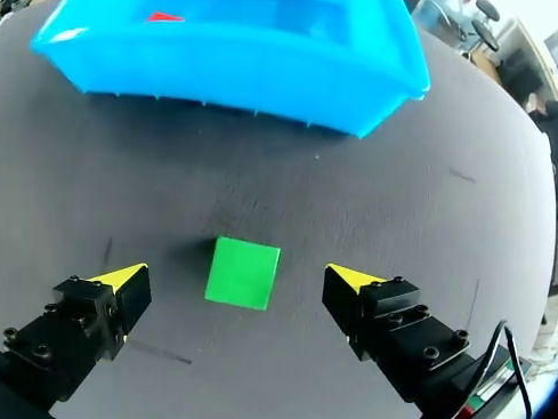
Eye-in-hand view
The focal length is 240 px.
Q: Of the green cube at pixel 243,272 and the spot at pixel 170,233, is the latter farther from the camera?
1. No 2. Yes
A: 2
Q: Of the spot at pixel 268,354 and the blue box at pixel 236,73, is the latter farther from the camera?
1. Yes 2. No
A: 2
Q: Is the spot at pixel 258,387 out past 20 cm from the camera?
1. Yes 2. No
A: 2
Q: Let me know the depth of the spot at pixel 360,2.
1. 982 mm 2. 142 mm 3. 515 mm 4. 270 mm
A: 2
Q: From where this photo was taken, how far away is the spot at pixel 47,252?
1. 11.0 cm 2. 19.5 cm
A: 1
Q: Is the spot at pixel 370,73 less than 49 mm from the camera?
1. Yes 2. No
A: 2
